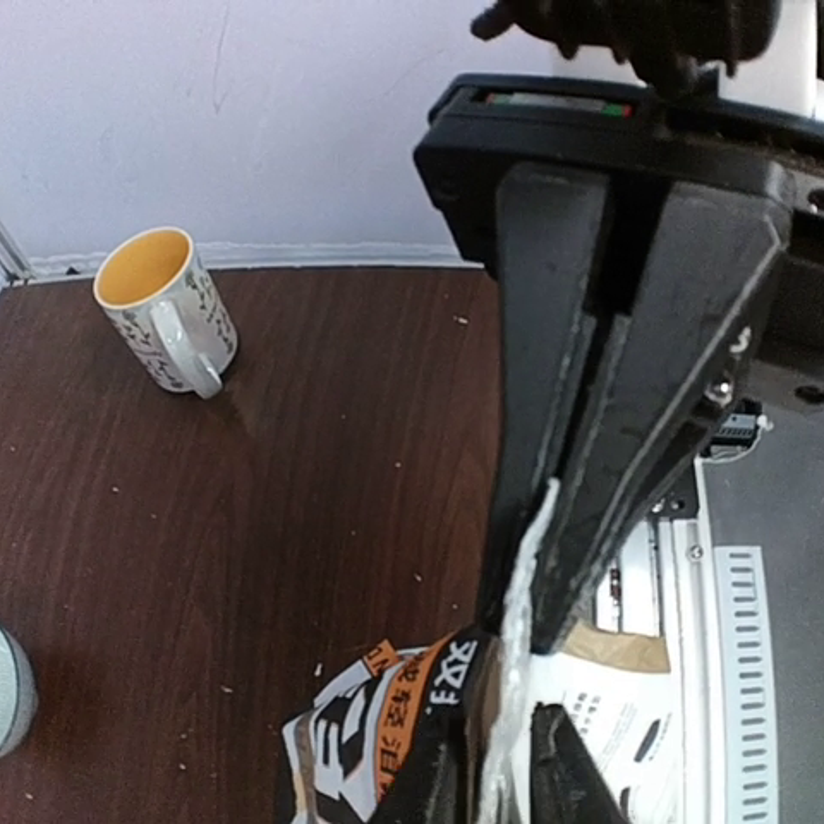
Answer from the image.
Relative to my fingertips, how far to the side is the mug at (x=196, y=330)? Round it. left 9 inches
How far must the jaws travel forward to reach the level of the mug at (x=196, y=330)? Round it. 13 inches
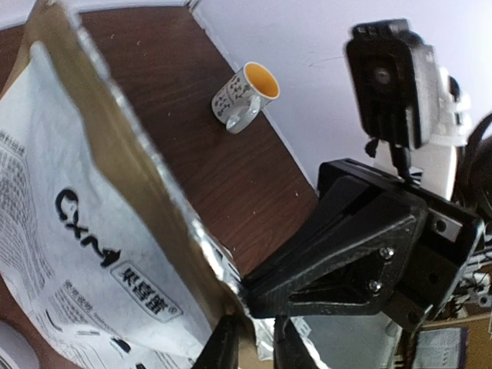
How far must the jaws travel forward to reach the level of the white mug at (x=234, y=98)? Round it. 17 inches
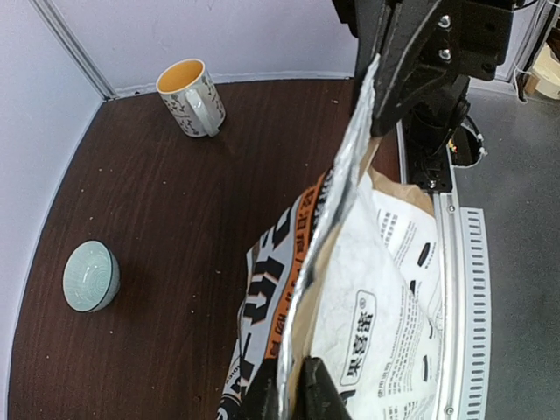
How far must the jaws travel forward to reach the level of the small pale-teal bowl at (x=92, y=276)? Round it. 10 inches
